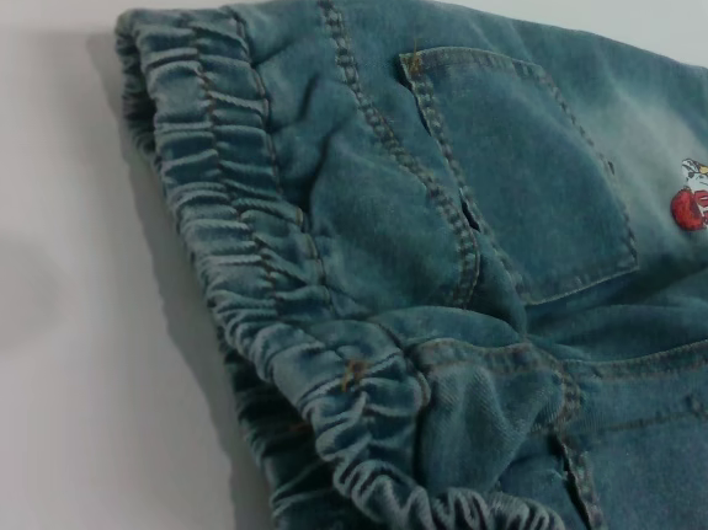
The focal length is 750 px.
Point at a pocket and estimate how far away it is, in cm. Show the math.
Position in the image: (537, 186)
Endpoints: (476, 50), (583, 288)
Size in the image = √((583 − 476)² + (288 − 50)²) = 261 px
Actual size ≈ 12.0 cm
Depth = focal length × actual size ÷ size in the image = 750 × 12.0 ÷ 261 = 34.5 cm
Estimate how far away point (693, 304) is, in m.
0.31
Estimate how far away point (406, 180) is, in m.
0.27
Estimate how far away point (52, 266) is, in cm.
21.2
